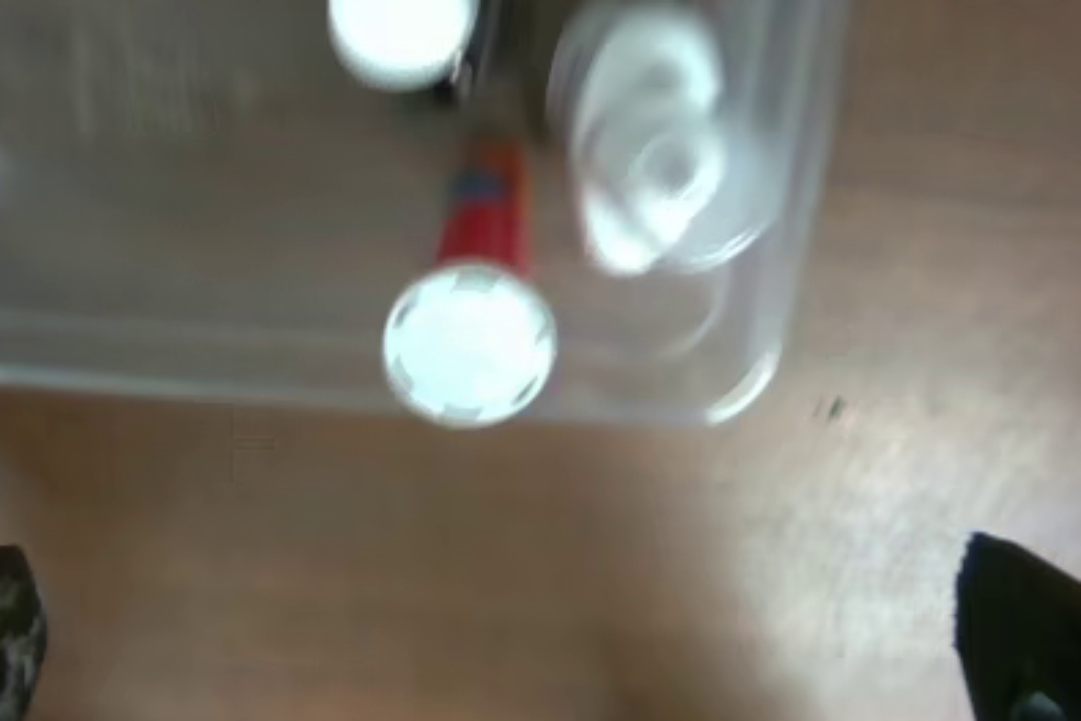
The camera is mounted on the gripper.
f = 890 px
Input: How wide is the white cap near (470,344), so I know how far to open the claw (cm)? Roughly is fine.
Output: 3 cm
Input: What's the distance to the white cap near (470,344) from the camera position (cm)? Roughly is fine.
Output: 18 cm
